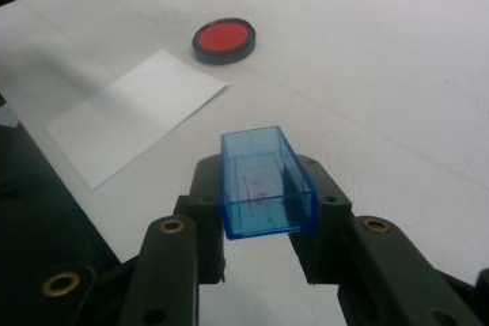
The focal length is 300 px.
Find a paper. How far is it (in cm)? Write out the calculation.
Location: (110, 128)
Opposite edges: (69, 158), (190, 67)
Size in pixels = sqrt((190 - 69)^2 + (158 - 67)^2) = 151 px
True size: about 14.8 cm
Distance from the camera = focal length * true size / size in pixels = 300 * 14.8 / 151 = 29.4 cm
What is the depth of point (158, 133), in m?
0.261
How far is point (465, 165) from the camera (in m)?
0.202
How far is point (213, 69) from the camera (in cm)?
30.4
